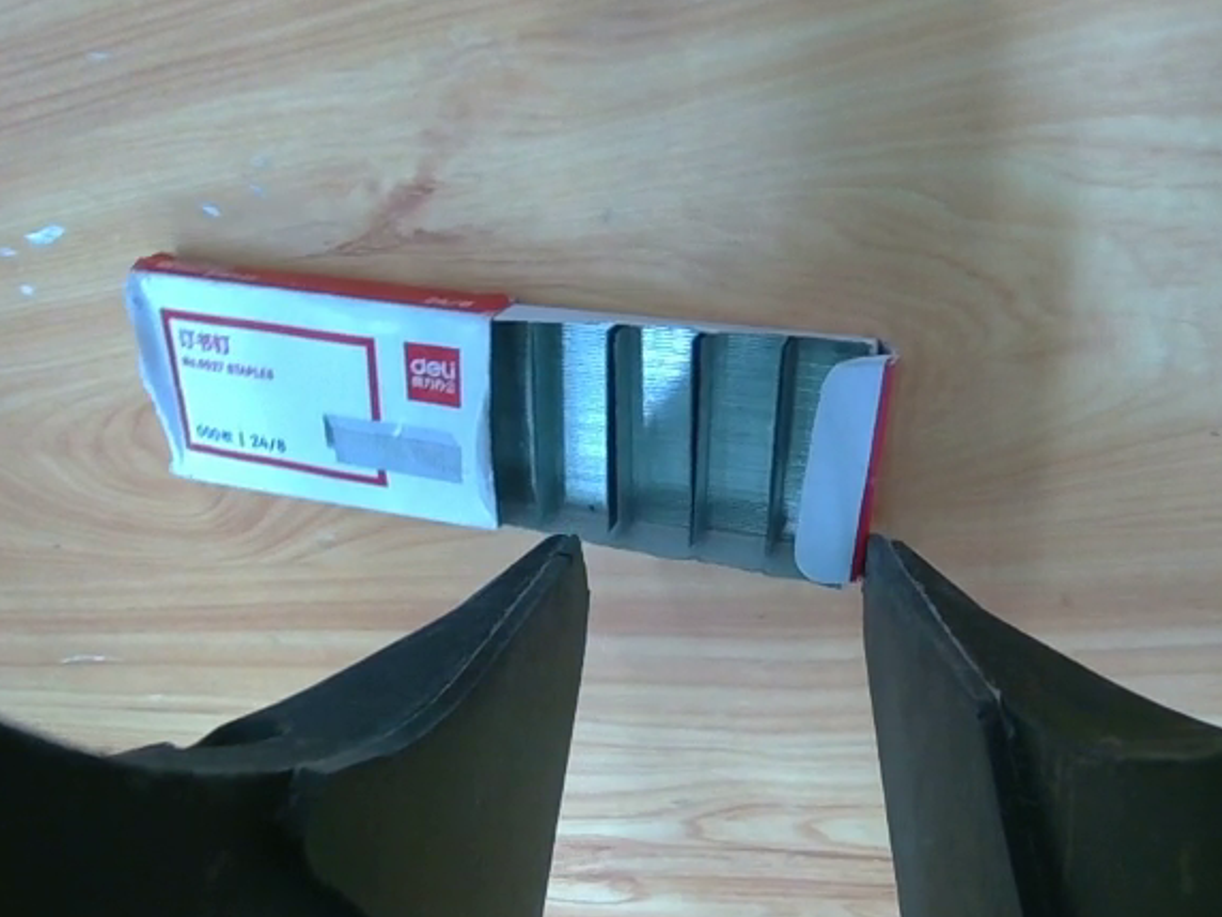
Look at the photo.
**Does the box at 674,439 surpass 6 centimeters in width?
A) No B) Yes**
A)

